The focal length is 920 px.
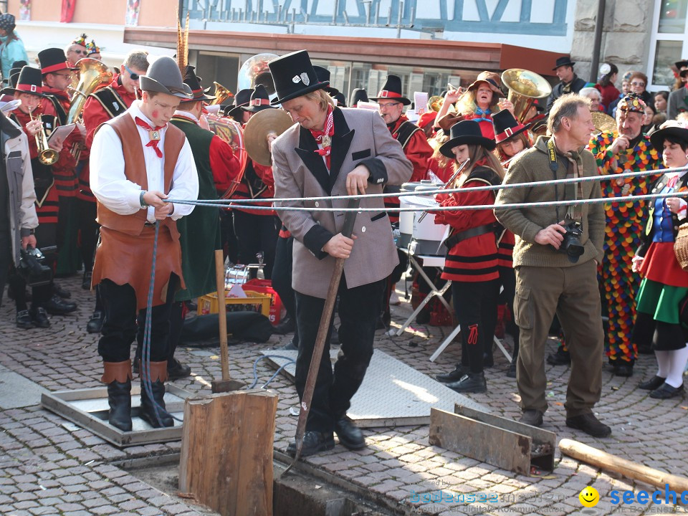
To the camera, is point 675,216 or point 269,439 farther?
point 675,216

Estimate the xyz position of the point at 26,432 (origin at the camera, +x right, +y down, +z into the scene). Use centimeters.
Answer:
(-192, 106, 558)

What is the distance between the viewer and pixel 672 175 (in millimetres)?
7086

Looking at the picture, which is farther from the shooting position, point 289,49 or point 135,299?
point 289,49

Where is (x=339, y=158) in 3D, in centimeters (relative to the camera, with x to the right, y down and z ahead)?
(-3, -58, 534)

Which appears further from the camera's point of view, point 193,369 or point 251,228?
point 251,228

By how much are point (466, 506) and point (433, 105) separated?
749 centimetres

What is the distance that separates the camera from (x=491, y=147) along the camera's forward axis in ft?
22.7

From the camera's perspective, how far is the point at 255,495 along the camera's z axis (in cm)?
507

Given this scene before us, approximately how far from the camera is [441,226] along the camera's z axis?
7949 millimetres

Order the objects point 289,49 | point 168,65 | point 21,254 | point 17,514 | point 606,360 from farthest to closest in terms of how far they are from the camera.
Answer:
point 289,49, point 606,360, point 21,254, point 168,65, point 17,514

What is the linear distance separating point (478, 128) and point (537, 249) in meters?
1.41

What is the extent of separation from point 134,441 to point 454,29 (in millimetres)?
10510

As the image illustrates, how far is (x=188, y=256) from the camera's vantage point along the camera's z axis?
21.8 ft

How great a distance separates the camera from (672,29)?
39.7 feet

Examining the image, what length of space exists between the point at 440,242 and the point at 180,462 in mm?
3638

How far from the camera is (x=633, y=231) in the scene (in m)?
7.55

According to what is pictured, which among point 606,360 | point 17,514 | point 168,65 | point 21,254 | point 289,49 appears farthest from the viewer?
point 289,49

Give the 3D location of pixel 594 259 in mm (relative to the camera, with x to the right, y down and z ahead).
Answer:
(1636, 7, 5963)

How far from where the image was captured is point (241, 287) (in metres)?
8.61

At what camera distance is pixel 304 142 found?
5.37 metres

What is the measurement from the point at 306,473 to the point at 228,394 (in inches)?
28.9

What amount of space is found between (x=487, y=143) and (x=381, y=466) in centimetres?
272
